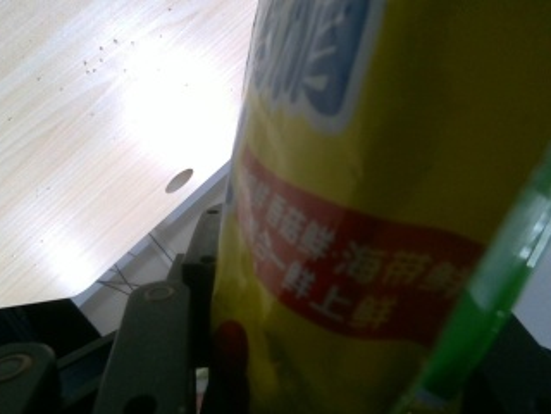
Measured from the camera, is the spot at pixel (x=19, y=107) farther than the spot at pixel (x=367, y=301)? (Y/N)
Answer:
Y
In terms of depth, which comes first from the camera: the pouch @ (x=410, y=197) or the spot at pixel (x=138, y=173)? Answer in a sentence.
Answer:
In the comparison between the pouch @ (x=410, y=197) and the spot at pixel (x=138, y=173), the closer to the camera is the pouch @ (x=410, y=197).
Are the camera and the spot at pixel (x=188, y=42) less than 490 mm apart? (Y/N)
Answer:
Y
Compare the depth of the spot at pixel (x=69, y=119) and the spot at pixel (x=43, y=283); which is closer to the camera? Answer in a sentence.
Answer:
Out of the spot at pixel (x=69, y=119) and the spot at pixel (x=43, y=283), closest to the camera is the spot at pixel (x=69, y=119).
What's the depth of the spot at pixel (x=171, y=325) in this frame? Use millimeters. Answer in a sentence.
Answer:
In camera coordinates, the spot at pixel (x=171, y=325) has a depth of 67 mm.
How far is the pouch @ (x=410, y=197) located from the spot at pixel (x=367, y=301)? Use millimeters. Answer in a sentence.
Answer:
The actual distance between the pouch @ (x=410, y=197) and the spot at pixel (x=367, y=301) is close to 15 mm.
